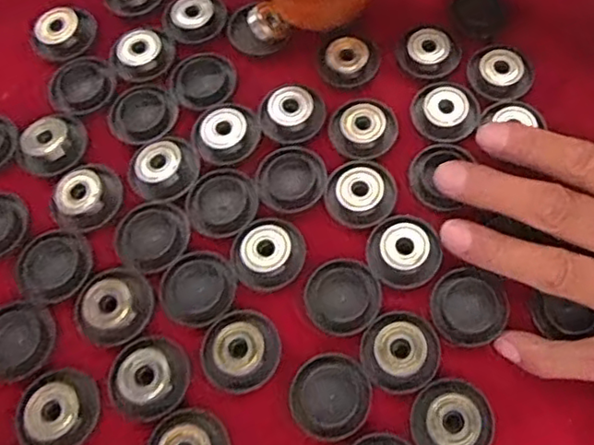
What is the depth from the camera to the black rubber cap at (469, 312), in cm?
26.8
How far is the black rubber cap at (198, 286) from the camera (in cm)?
27.5
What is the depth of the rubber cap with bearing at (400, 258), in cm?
27.8
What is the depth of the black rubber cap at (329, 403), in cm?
25.4
